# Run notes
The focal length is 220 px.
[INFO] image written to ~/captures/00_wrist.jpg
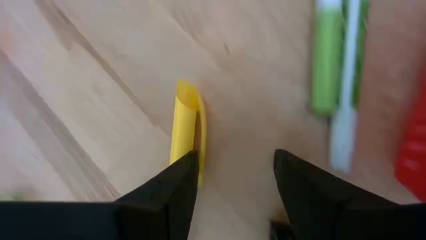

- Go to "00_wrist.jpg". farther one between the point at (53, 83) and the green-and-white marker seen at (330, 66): The point at (53, 83)
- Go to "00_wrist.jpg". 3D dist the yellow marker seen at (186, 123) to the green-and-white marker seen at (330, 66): 74 mm
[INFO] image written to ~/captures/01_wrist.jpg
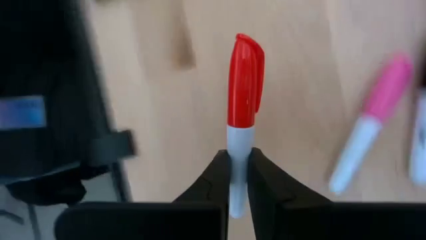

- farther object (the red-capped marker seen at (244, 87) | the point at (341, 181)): The point at (341, 181)
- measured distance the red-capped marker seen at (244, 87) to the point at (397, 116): 104 mm
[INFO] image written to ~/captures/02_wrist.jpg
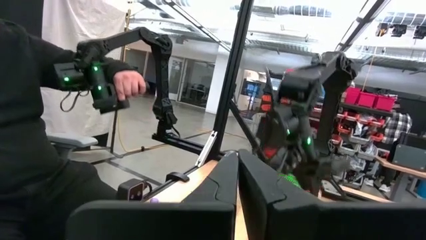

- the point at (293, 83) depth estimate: 442 mm
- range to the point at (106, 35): 2073 mm
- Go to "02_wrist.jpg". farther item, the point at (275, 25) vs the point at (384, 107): The point at (275, 25)
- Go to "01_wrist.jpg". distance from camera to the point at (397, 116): 124 mm
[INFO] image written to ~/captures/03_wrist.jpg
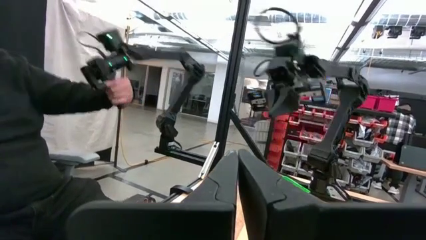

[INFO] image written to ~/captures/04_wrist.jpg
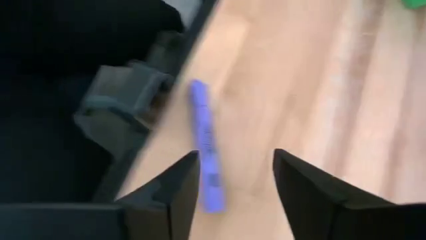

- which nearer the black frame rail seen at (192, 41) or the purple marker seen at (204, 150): The purple marker
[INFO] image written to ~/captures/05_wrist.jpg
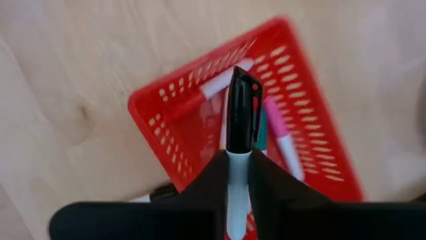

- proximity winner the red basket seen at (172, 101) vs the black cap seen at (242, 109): The black cap
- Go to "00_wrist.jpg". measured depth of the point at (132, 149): 131 mm
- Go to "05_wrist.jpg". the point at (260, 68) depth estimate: 168 mm
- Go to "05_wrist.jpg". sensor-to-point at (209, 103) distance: 180 mm
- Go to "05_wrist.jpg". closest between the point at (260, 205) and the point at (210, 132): The point at (260, 205)
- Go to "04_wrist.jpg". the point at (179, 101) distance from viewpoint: 207 mm
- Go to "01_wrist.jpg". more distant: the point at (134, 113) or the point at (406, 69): The point at (134, 113)
